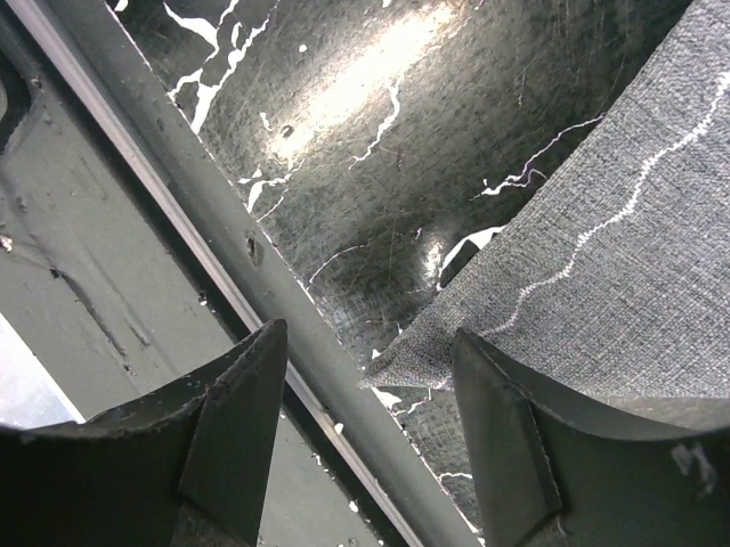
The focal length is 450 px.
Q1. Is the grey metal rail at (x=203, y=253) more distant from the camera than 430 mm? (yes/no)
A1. no

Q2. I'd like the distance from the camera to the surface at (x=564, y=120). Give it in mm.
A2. 123

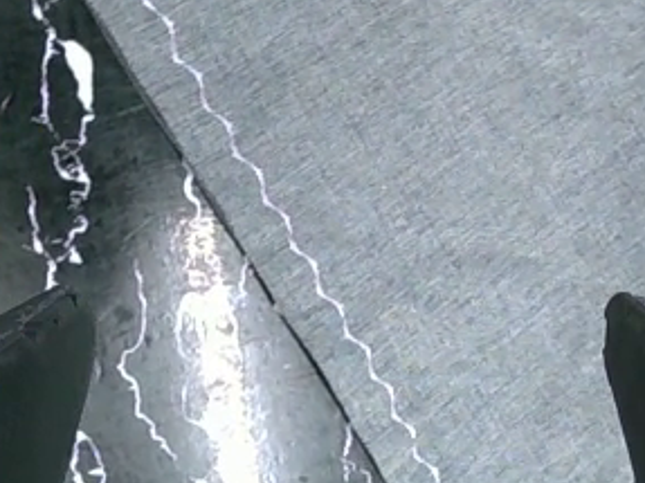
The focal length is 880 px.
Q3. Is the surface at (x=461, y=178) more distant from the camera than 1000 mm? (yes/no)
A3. no

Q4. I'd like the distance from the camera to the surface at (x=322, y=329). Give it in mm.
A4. 372

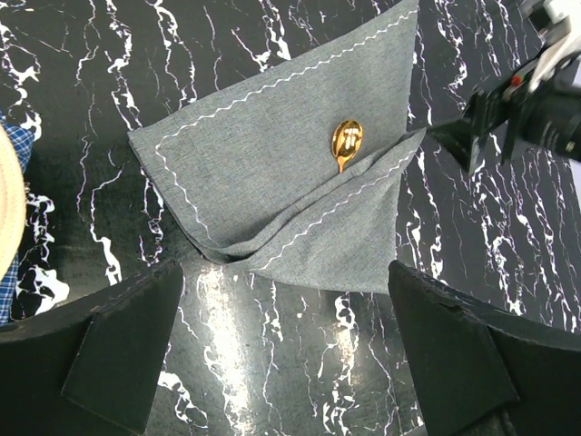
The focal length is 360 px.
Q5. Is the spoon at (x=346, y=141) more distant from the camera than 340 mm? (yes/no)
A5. yes

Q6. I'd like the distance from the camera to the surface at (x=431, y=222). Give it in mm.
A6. 520

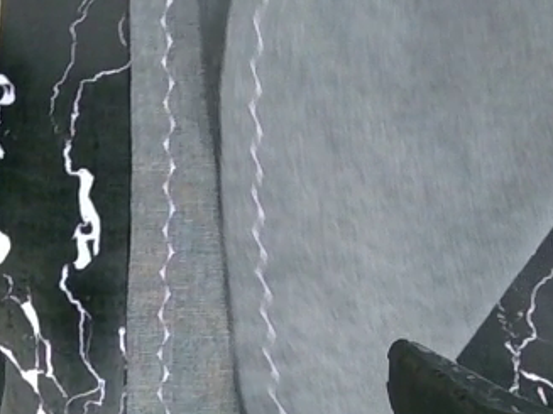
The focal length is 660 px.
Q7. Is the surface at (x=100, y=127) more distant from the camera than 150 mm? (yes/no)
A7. yes

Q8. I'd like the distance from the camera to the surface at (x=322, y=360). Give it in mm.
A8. 368

